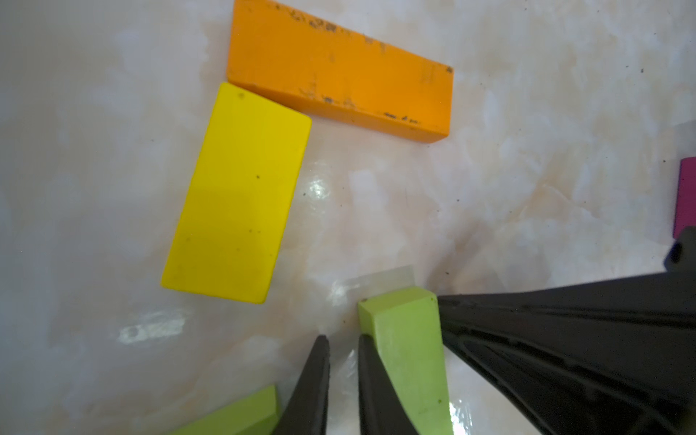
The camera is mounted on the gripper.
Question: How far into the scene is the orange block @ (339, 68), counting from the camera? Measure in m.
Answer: About 0.09m

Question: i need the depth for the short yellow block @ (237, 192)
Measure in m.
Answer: About 0.08m

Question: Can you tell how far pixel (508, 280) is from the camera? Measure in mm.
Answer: About 130mm

